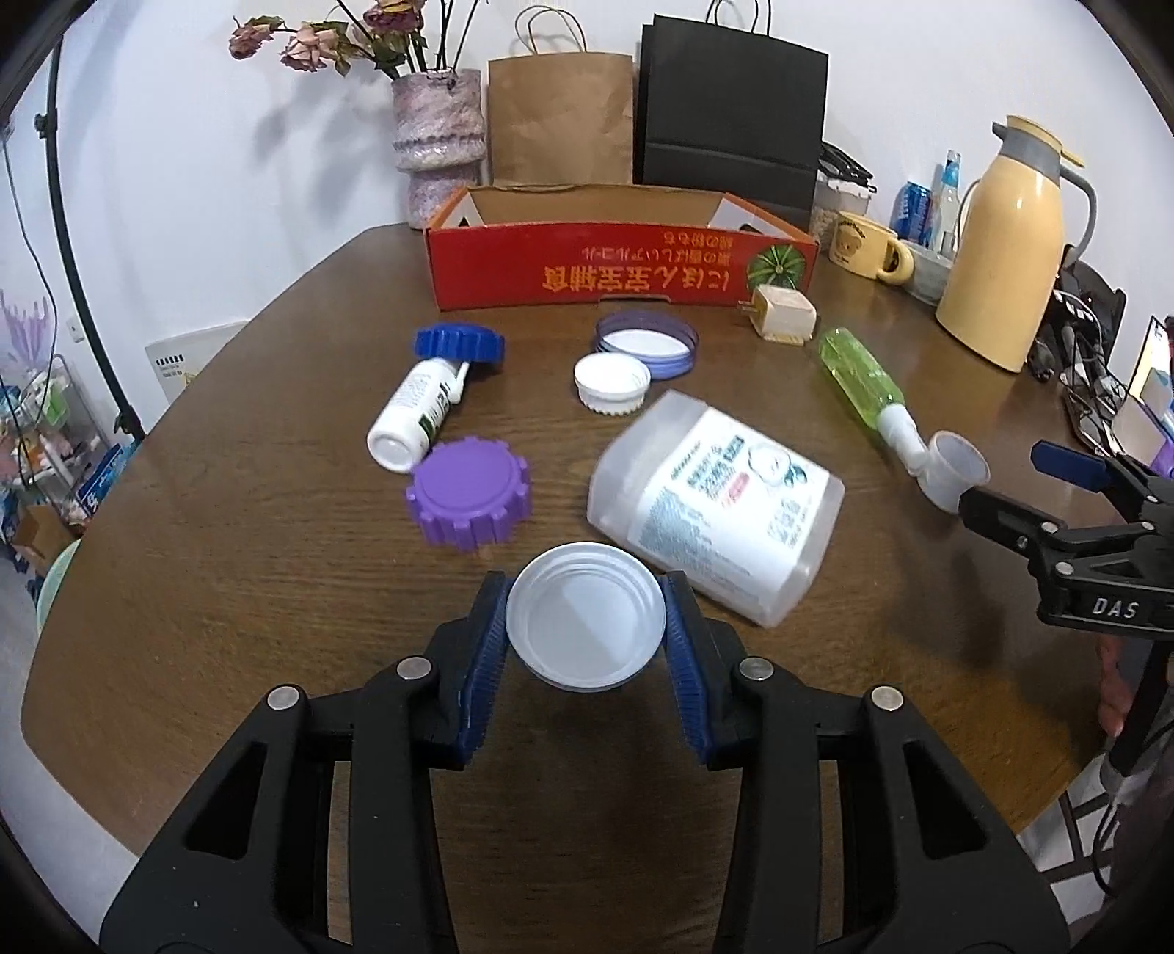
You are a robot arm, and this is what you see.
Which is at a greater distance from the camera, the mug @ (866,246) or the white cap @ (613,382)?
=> the mug
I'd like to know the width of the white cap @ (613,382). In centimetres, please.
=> ~4 centimeters
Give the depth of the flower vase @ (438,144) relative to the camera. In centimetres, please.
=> ~46 centimeters
